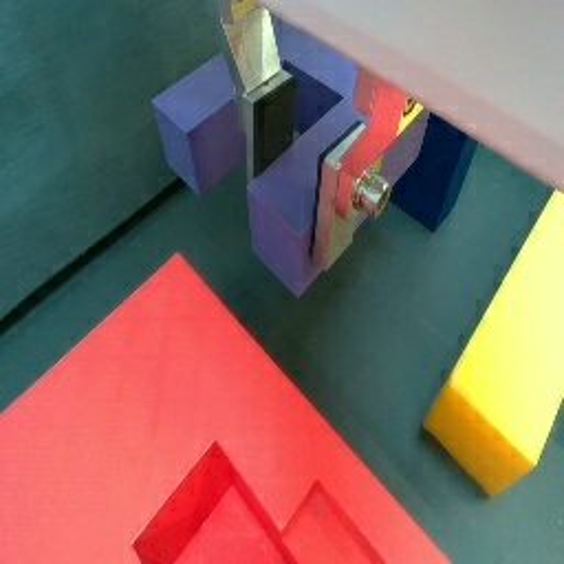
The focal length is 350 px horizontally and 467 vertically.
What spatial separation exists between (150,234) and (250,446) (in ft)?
0.53

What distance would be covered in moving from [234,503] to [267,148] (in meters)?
0.12

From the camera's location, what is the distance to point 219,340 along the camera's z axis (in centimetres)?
13.6

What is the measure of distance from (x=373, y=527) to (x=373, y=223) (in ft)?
0.54

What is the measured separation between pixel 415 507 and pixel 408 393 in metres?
0.04

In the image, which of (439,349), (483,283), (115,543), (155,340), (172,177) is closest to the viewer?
(115,543)

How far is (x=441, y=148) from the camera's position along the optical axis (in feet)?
0.67

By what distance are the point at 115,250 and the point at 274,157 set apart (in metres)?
0.13

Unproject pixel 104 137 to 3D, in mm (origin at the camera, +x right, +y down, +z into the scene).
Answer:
(-115, -74, 230)

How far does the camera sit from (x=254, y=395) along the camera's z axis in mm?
125

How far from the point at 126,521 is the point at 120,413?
0.092ft

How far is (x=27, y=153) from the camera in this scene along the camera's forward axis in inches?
8.18

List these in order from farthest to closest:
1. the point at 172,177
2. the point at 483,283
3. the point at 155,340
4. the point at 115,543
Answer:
the point at 172,177, the point at 483,283, the point at 155,340, the point at 115,543

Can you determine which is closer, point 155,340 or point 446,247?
point 155,340

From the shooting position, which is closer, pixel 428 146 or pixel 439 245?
pixel 428 146

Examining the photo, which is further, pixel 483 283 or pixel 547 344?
pixel 483 283

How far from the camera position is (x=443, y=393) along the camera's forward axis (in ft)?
0.49

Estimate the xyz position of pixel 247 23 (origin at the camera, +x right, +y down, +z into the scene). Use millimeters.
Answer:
(-10, -72, 126)

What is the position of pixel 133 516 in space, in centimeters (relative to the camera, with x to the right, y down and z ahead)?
(-4.5, 5.5, 10.8)

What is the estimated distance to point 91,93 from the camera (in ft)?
0.74

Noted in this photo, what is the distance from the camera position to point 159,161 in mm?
249

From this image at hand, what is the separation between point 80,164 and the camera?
0.731ft

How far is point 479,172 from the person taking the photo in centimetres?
26.1
